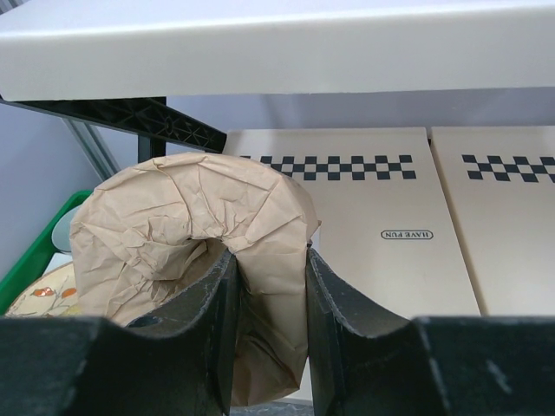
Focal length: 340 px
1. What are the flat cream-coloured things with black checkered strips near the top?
They look like flat cream-coloured boxes with a checkered pattern printed on them.
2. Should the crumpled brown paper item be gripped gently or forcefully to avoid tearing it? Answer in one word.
Gently
3. How far from the camera would you say the spot @ [187, 234] is? A rough figure will do. Reply in plain English.
The spot @ [187, 234] sits about 13 cm away.
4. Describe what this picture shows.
A dark gripper is at a crumpled brown paper item beneath a white shelf, with cream checkered boxes behind it and a green container to the left.
5. Where along the depth axis is the spot at [258, 48], counting from the camera? A rough figure will do. Reply in plain English.
The camera is 9 cm from the spot at [258, 48].
6. Which one's nearer, the spot at [68, 400] or the spot at [180, 72]? Reply in plain English.
The spot at [68, 400] sits closer.
